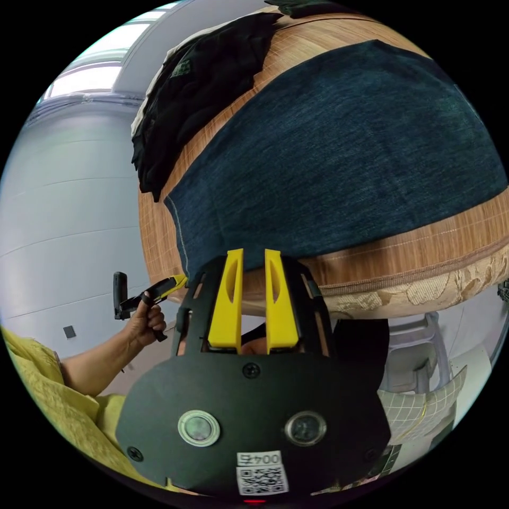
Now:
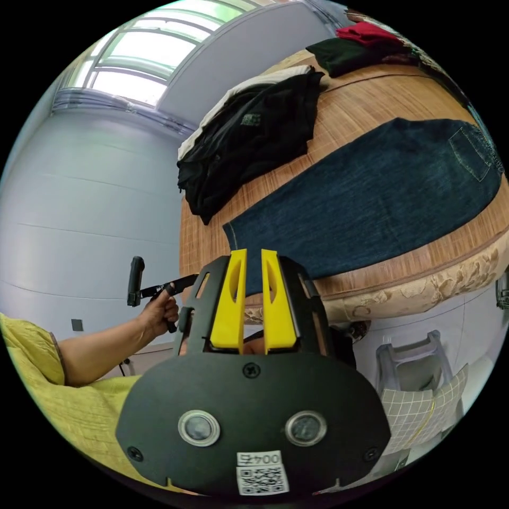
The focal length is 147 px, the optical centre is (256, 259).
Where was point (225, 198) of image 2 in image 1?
[167, 167]
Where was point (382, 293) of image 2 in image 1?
[373, 295]
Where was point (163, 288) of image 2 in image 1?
moved
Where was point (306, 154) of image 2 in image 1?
[252, 88]
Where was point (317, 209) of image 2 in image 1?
[262, 156]
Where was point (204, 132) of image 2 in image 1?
[150, 99]
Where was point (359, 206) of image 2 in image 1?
[332, 142]
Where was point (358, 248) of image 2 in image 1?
[331, 215]
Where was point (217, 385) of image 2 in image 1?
on the gripper
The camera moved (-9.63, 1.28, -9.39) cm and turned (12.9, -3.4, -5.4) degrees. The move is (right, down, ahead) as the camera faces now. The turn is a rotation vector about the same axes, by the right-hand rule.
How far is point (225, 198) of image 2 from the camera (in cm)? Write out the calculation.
Same point in image 1: (167, 167)
Lens distortion: too large to triangulate
Depth: about 47.2 cm
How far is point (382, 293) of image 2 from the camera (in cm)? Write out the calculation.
Same point in image 1: (373, 295)
Lens distortion: too large to triangulate
Depth: about 19.0 cm
